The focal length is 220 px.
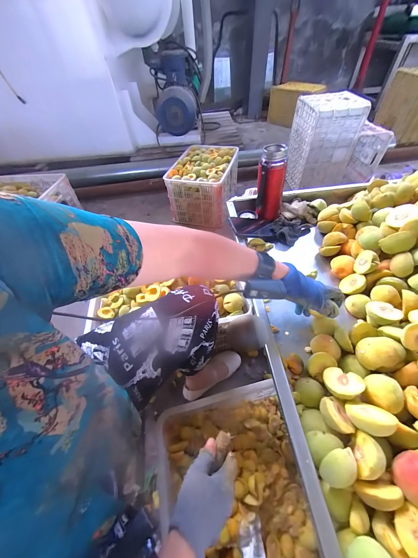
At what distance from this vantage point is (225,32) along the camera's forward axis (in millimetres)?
1538

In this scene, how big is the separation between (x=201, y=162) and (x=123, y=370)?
1.20 metres

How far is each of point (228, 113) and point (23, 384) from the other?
8.937 ft

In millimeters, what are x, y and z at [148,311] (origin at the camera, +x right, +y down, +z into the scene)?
(-128, 67, 457)

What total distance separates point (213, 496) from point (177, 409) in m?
0.21

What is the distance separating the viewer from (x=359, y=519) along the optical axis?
281 mm

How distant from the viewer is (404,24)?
5.396ft

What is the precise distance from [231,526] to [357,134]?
1626mm

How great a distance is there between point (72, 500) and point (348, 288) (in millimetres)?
596

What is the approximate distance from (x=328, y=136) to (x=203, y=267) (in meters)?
1.28

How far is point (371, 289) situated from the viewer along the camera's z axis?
496 mm

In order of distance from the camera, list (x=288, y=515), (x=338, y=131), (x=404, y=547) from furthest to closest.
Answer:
(x=338, y=131) → (x=288, y=515) → (x=404, y=547)

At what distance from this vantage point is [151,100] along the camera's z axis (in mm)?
2184

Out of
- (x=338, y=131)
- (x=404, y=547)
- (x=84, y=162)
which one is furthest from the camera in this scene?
(x=84, y=162)

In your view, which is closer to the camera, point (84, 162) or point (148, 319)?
point (148, 319)

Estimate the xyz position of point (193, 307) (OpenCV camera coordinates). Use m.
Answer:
(-0.030, 0.058, 0.439)

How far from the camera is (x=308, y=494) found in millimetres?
291

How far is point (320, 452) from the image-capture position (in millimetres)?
318

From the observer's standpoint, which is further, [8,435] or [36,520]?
[36,520]

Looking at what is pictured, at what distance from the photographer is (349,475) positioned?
0.29 meters

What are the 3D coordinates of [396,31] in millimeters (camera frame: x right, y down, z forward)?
(1453, -1911, 1674)

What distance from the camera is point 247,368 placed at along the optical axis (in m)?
0.81

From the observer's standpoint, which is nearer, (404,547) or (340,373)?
(404,547)
